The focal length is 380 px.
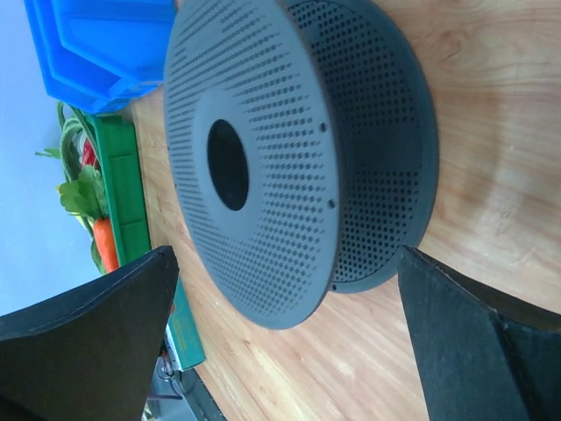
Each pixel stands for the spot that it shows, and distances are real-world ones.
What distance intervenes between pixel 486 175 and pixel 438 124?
3.2 centimetres

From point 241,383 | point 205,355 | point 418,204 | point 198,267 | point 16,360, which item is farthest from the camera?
point 205,355

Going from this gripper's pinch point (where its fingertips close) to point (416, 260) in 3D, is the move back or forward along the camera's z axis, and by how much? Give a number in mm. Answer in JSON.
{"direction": "back", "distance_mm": 30}

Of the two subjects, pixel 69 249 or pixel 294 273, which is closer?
pixel 294 273

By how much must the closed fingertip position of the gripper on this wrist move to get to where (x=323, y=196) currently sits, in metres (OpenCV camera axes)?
(0.021, -0.023, 0.002)

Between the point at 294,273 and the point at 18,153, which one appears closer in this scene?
the point at 294,273

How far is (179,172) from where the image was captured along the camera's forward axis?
288 mm

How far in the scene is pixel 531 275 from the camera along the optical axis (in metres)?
0.15

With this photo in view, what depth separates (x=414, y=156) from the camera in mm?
185

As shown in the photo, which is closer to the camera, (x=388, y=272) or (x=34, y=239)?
(x=388, y=272)

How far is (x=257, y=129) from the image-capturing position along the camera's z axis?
18.6 cm

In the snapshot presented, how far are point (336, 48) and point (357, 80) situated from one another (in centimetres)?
2.4

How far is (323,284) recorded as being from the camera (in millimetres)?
165

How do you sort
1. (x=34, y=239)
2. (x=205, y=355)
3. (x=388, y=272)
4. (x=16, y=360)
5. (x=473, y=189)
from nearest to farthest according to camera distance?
(x=16, y=360), (x=473, y=189), (x=388, y=272), (x=205, y=355), (x=34, y=239)

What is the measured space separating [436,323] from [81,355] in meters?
0.09

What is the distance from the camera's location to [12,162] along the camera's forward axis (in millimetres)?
791

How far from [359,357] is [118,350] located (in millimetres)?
207

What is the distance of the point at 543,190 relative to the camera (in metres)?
0.14

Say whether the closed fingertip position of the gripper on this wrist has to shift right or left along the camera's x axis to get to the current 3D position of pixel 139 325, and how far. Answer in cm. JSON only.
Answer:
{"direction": "left", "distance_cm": 3.8}

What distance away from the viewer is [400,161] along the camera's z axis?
0.19 meters

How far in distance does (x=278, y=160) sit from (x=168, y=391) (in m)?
0.80

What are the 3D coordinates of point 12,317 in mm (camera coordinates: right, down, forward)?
(-57, 23, 80)

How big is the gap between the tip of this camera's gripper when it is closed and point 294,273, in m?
0.04

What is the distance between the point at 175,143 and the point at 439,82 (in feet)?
0.61

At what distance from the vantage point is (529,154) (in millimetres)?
145

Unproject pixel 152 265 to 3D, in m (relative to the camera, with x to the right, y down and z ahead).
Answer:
(-0.040, 0.017, 0.119)

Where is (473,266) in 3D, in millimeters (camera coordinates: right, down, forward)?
(92, 26, 176)
